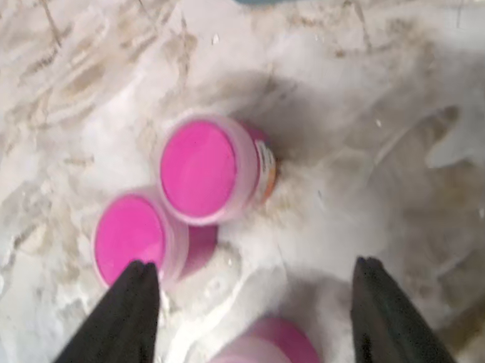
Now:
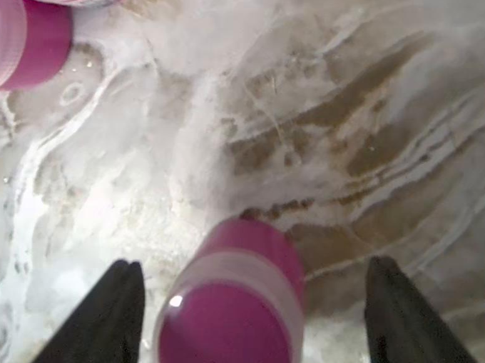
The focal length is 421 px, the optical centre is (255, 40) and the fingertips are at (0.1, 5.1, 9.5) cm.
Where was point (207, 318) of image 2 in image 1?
out of view
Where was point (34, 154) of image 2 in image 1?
[183, 338]
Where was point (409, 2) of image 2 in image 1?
out of view
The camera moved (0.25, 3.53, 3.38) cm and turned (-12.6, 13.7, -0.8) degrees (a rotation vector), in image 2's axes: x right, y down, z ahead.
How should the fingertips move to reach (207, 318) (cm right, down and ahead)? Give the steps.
Same point in image 1: out of view, so can't triangulate
Depth by eye ≈ 8.5 cm
Right of the camera ≈ -1.0 cm
Down from the camera ≈ 5.2 cm
From the fingertips = (right, down, depth) − fingertips = (-1.0, 5.2, 8.5) − (0.1, 5.1, 9.5) = (-1.1, 0.1, -1.0) cm
Between the fingers? yes
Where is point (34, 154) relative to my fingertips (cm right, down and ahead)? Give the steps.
Same point in image 1: (183, 338)
Lens distortion: small, but non-square pixels can throw off triangulation
Depth by eye ≈ 13.6 cm
Right of the camera ≈ -7.1 cm
Down from the camera ≈ 3.4 cm
From the fingertips = (right, down, depth) − fingertips = (-7.1, 3.4, 13.6) − (0.1, 5.1, 9.5) = (-7.2, -1.7, 4.1) cm
Between the fingers? no
